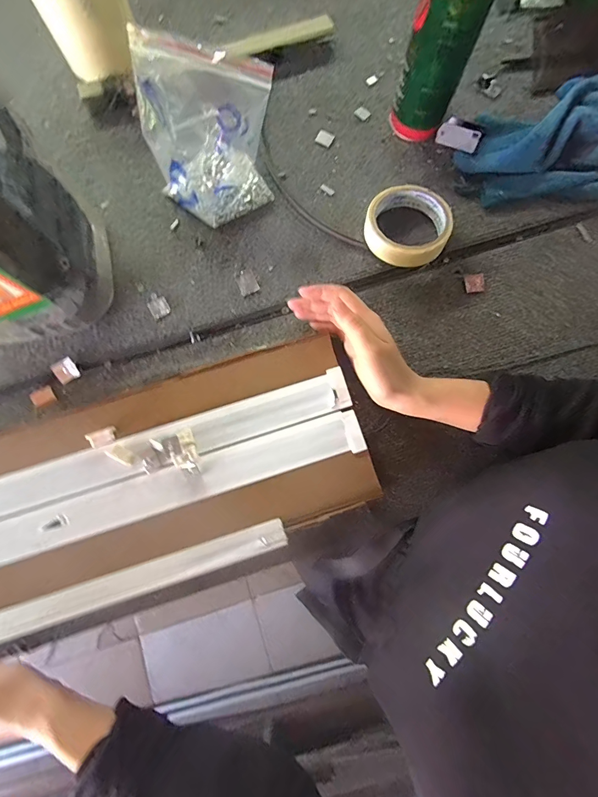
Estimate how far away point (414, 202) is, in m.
0.399
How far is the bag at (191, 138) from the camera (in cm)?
38.5
